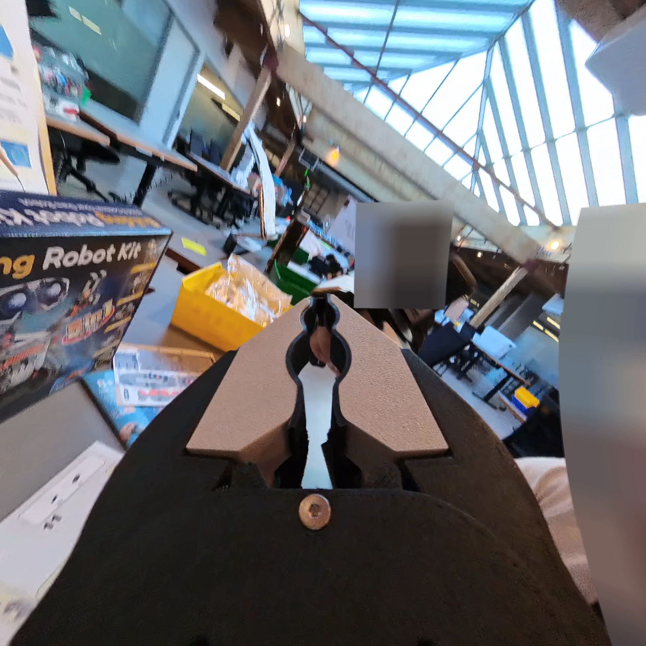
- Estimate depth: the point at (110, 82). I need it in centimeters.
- About 422.1 cm.
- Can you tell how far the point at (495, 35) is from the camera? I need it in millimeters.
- About 4736 mm.
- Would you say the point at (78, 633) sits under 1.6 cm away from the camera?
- Nope.
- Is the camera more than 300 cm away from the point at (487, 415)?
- Yep.
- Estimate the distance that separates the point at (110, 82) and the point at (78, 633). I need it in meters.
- About 6.523 m.
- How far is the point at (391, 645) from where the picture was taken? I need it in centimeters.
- About 3.7 cm.
